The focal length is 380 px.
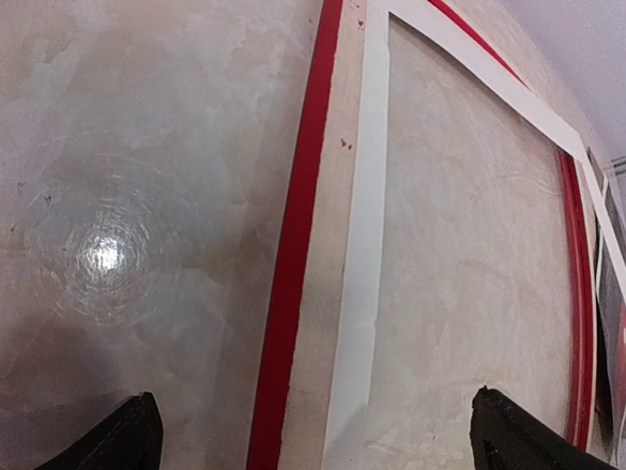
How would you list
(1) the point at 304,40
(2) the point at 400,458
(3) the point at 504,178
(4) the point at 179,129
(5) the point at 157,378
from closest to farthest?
1. (5) the point at 157,378
2. (4) the point at 179,129
3. (2) the point at 400,458
4. (1) the point at 304,40
5. (3) the point at 504,178

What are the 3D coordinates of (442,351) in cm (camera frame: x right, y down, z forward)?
(6.4, 5.8, 17.4)

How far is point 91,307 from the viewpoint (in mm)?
95

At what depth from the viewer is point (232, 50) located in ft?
0.466

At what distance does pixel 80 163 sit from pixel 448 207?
179 mm

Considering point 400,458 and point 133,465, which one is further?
point 400,458

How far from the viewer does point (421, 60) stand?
0.225 meters

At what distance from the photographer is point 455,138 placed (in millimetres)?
224

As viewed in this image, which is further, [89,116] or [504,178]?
[504,178]

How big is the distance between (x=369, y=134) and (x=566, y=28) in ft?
1.751

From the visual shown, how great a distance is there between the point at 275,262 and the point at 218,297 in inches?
0.97

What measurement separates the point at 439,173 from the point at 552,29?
48.5 cm

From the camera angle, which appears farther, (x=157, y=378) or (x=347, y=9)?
(x=347, y=9)

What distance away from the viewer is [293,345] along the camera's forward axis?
0.114 m

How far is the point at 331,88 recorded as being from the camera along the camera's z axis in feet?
0.470

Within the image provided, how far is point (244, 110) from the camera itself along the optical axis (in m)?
0.139

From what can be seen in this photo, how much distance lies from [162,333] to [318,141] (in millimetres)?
86

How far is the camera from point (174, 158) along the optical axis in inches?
4.70

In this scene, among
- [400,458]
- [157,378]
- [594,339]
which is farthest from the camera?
[594,339]

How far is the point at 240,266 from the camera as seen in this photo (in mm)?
125

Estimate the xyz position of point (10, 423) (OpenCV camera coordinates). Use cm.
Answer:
(-8.4, 5.3, 7.2)

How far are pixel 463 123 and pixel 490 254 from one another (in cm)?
9.0

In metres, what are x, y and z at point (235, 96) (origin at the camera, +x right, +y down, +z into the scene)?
(-0.030, -0.054, 0.138)
